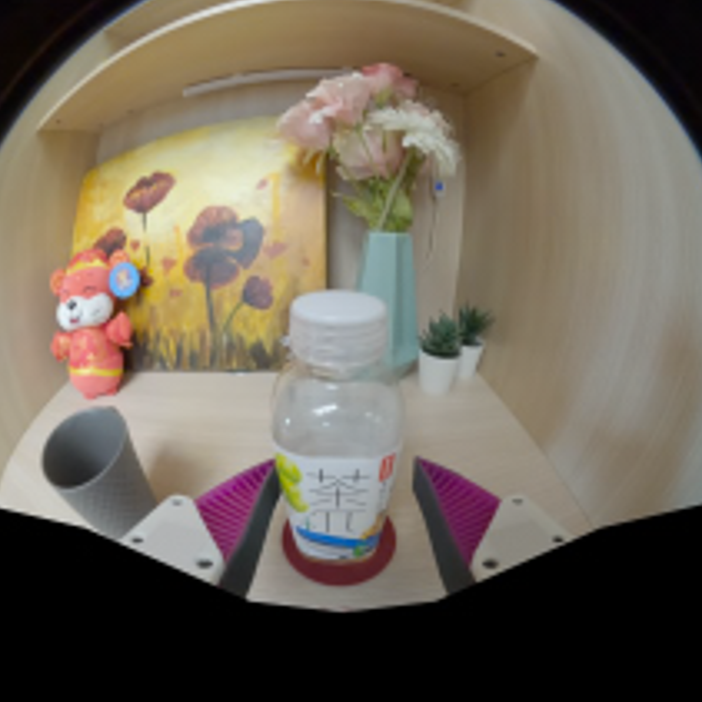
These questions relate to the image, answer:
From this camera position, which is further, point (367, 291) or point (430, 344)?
point (430, 344)

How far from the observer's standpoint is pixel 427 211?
17.66 inches

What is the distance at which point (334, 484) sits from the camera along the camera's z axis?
117 mm

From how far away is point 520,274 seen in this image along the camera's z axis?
12.44 inches

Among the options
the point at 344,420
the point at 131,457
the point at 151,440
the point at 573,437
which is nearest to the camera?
the point at 344,420

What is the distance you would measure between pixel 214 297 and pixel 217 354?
0.083 meters

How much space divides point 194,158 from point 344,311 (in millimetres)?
425

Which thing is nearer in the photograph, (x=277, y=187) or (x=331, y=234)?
(x=277, y=187)

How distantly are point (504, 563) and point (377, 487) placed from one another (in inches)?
2.94

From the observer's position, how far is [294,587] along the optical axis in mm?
151

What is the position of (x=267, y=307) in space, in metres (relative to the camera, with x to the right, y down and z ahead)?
(-0.115, -0.060, 0.389)

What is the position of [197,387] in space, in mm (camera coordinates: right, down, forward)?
(-220, 53, 376)

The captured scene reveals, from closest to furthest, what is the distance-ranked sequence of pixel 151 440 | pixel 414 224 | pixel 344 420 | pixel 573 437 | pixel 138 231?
1. pixel 344 420
2. pixel 573 437
3. pixel 151 440
4. pixel 138 231
5. pixel 414 224

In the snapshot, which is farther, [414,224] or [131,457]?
[414,224]

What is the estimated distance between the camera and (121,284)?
0.312 m

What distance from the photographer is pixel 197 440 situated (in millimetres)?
281

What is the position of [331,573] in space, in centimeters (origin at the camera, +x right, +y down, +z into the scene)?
(-1.3, 16.1, 16.2)

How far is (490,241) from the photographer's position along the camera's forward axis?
37.6 cm

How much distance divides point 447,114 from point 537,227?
291 mm

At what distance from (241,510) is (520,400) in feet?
1.139

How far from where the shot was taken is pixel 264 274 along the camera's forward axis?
37.7 cm

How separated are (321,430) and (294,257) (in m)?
0.319

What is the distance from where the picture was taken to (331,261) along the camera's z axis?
451 mm
